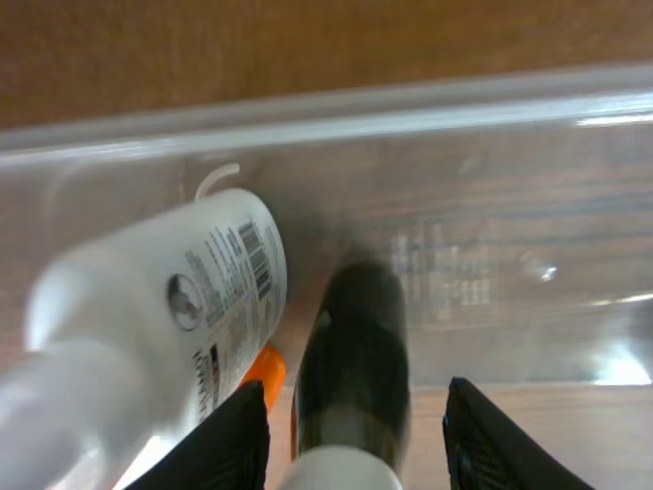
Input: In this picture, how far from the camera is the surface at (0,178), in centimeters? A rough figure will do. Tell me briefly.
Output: Relative to the camera, the surface at (0,178) sits at a depth of 20 cm.
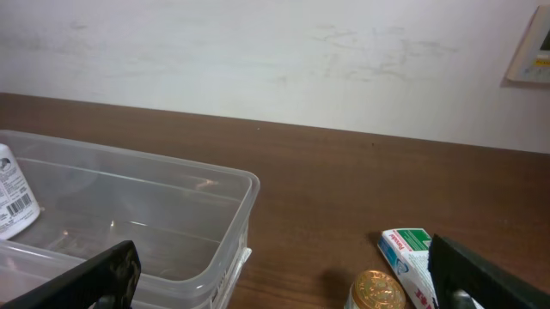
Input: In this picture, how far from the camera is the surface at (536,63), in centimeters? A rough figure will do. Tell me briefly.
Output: Relative to the camera, the surface at (536,63) sits at a depth of 51 cm.
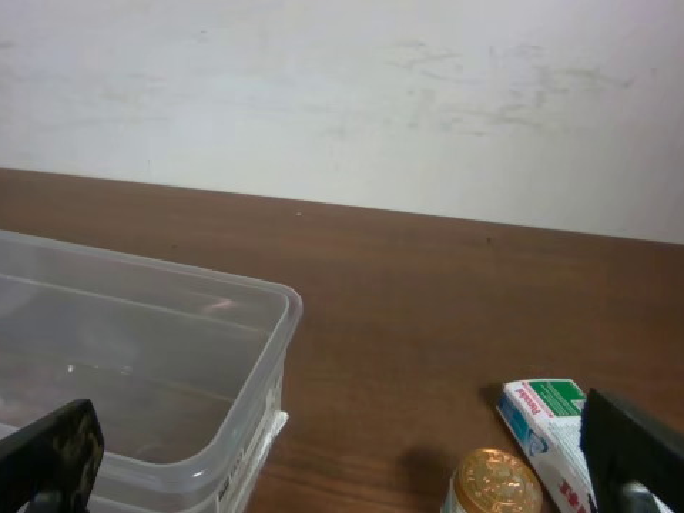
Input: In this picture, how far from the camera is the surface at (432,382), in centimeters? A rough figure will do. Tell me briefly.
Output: Relative to the camera, the surface at (432,382) sits at a depth of 35 cm.
